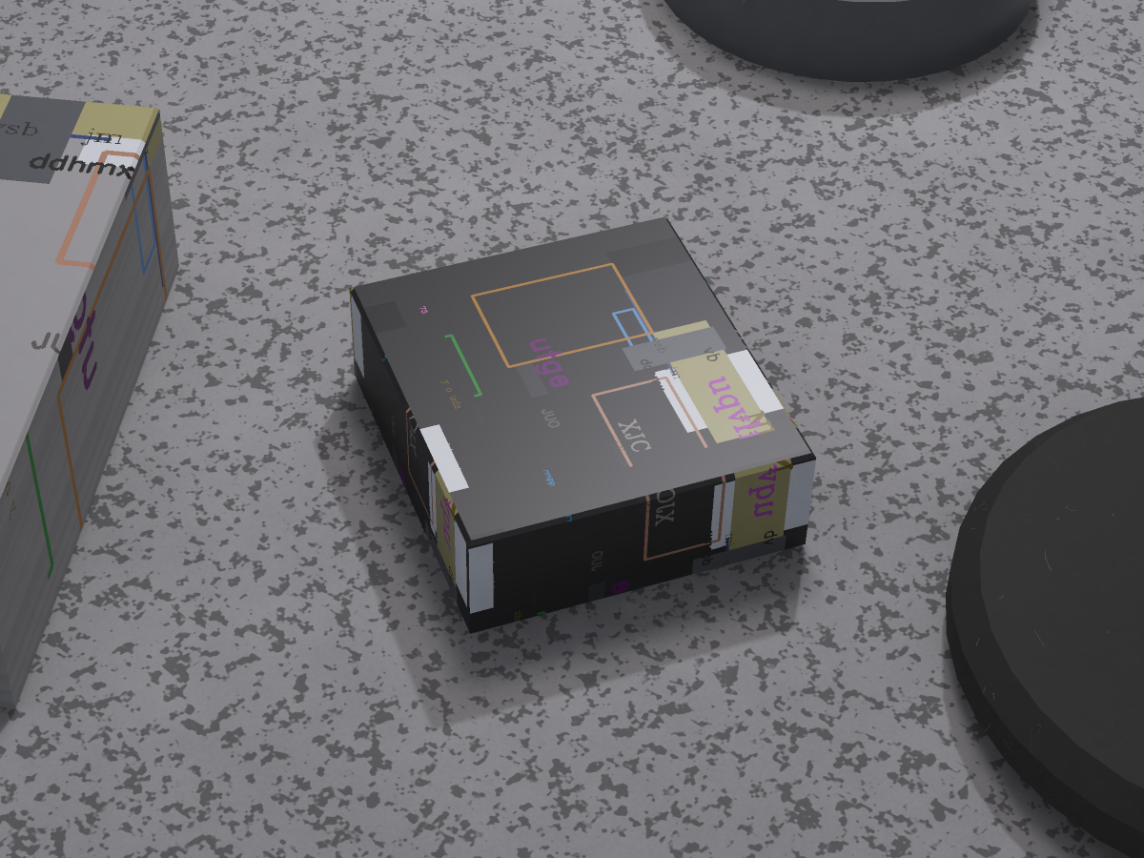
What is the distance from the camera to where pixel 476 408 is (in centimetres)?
48.2

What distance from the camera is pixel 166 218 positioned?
535 millimetres

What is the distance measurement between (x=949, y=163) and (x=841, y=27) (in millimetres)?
45

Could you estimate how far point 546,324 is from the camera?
500 mm

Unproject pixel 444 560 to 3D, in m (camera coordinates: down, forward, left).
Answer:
(0.026, 0.480, 0.025)

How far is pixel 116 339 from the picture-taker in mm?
504

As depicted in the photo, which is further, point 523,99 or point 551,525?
point 523,99

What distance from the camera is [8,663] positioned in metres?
0.451

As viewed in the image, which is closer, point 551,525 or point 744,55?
point 551,525

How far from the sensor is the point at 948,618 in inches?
18.48

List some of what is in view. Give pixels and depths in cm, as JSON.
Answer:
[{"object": "box", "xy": [578, 421], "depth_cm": 48.0}]

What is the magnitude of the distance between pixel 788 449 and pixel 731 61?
0.169m

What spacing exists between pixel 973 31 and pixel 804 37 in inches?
1.74

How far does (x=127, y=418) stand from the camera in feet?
1.694

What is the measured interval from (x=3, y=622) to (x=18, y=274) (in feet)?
0.245

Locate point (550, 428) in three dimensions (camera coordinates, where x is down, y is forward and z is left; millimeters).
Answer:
(0, 478, 4)

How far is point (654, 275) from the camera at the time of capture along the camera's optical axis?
512 mm

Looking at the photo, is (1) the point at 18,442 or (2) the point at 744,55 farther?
(2) the point at 744,55
